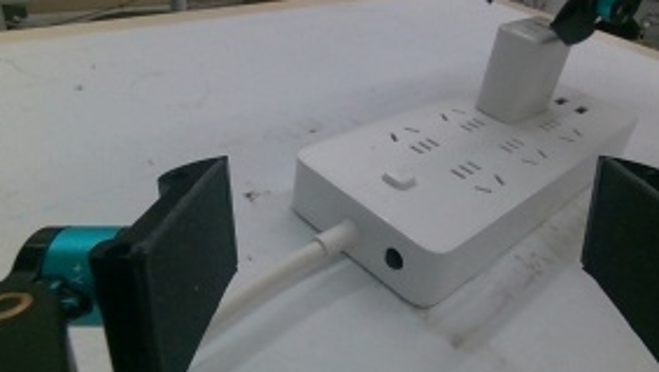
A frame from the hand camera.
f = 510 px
Input: Can you tell how far pixel 646,284 is from the camera?
Output: Roughly 8.4 cm from the viewpoint.
Input: How far does pixel 534,33 lie from the point of view of this shot?
Output: It's roughly 26.0 cm from the lens.
Input: Give the depth of pixel 36,43 relative to the camera.
Output: Somewhere near 38.0 cm.
Input: At what distance from the camera does pixel 455,328 appear?
Output: The camera is 19.2 cm from pixel 455,328.
Input: Based on this photo, what's the distance between pixel 646,284 and pixel 80,56?
Output: Estimated: 38.0 cm.
